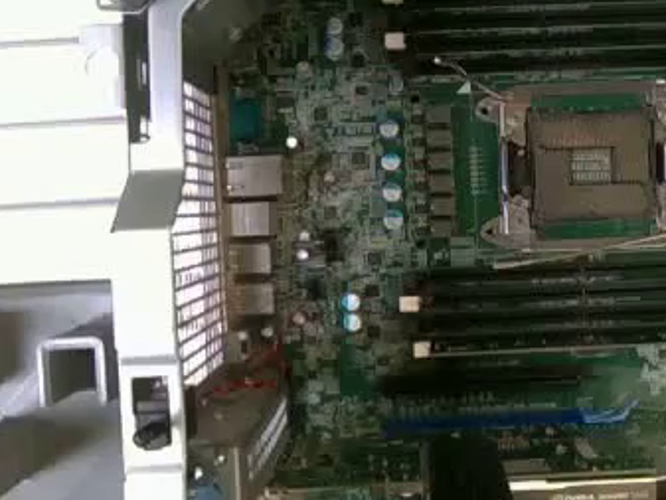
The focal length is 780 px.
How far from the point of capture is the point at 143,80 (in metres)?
0.226

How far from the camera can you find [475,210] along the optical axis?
353 millimetres

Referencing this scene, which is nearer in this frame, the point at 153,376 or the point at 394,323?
the point at 153,376

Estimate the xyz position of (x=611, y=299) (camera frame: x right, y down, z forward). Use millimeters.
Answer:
(126, 22, 343)

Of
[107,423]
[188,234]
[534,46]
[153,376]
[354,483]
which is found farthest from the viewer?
[107,423]

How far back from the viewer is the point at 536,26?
1.132 ft

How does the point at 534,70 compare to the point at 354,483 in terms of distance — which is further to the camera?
the point at 534,70

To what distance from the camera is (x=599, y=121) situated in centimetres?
34.5

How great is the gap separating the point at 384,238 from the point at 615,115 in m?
0.120

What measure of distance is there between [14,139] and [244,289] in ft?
0.464

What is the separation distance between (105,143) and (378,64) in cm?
13.8

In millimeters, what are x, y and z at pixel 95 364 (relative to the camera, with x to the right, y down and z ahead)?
(-108, 52, 369)

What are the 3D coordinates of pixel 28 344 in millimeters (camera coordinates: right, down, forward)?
(-147, 46, 391)

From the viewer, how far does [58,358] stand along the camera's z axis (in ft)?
1.166

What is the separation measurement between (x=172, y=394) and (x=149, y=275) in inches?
1.28

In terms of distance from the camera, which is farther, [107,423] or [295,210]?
[107,423]

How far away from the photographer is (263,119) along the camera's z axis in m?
0.359

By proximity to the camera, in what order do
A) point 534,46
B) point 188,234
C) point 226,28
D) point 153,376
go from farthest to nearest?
point 534,46 → point 226,28 → point 188,234 → point 153,376

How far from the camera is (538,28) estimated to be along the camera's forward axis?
0.345 meters

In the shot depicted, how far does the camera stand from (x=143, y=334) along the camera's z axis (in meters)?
0.213

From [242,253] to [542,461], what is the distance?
15.3 cm

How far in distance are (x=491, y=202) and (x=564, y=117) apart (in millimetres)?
51

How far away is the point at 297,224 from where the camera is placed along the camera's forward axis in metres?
0.360
